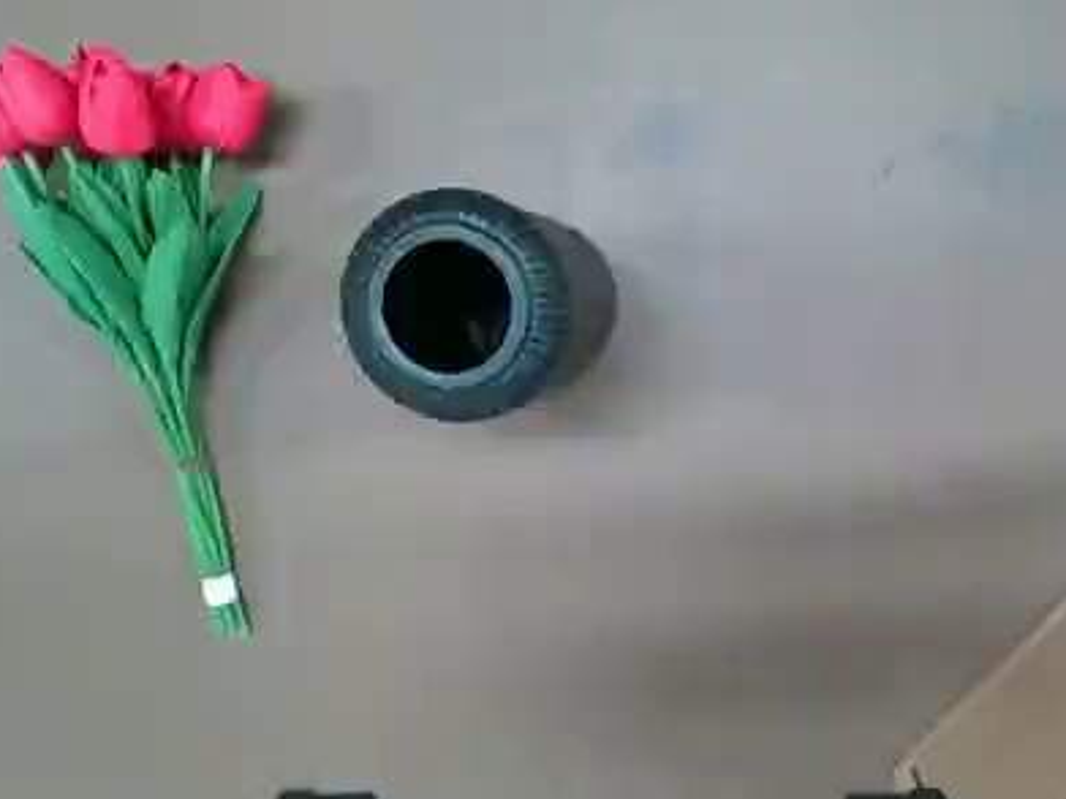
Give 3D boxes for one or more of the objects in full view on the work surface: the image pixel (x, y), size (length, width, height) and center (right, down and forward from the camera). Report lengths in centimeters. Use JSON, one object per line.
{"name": "black cylindrical vase", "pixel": [460, 305], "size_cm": [9.2, 8.8, 19.9], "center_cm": [-1.0, -4.7, 52.4]}

